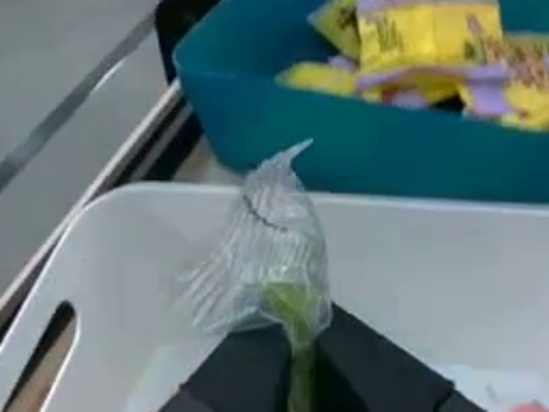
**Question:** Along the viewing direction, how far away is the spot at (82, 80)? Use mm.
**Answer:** 2124 mm

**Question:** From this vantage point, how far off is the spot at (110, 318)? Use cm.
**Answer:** 24.8 cm

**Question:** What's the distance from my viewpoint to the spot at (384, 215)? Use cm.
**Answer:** 22.5 cm

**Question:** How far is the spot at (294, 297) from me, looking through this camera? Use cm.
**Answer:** 9.9 cm

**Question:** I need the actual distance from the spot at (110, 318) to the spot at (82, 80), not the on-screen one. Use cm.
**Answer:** 199.9 cm

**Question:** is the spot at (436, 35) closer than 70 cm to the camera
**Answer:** Yep

